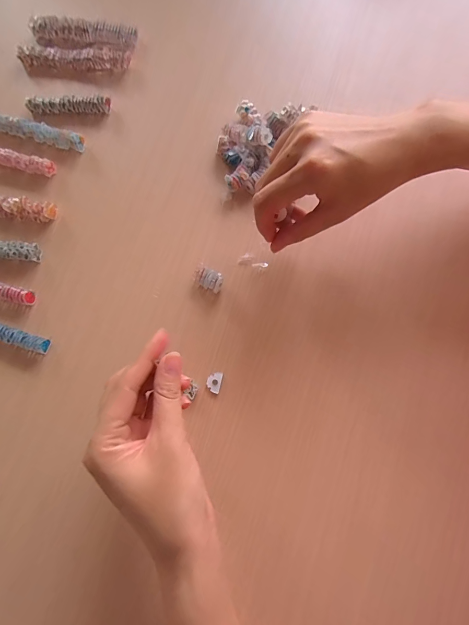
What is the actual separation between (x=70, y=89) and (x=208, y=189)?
0.669 feet

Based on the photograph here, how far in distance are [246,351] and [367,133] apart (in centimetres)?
18.9

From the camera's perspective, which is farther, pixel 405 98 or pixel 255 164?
pixel 405 98

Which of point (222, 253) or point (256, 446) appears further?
point (222, 253)

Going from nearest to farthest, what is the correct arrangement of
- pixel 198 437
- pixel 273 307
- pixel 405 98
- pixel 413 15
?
pixel 198 437 → pixel 273 307 → pixel 413 15 → pixel 405 98

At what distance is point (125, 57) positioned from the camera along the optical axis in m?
0.359

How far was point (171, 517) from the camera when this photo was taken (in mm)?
182

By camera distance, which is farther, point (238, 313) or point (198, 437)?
point (238, 313)

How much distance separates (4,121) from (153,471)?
0.384 metres

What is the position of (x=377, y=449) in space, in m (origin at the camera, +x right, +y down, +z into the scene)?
(0.122, 0.117, 0.281)

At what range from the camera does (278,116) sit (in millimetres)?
322

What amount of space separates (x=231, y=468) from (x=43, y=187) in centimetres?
32.9

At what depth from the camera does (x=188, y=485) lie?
0.191m

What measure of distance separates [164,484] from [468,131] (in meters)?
0.298

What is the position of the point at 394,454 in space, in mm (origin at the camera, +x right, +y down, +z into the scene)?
(136, 121, 281)

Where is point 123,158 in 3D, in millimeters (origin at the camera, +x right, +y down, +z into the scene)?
(-116, -162, 345)

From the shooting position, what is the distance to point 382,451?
281 mm

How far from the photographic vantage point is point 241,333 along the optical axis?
294 mm

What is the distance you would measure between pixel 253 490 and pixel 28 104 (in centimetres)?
44.3

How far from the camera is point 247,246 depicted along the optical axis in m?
0.312

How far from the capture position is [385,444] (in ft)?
0.924

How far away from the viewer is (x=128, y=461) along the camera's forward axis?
0.190 meters

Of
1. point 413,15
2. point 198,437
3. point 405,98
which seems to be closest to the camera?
point 198,437
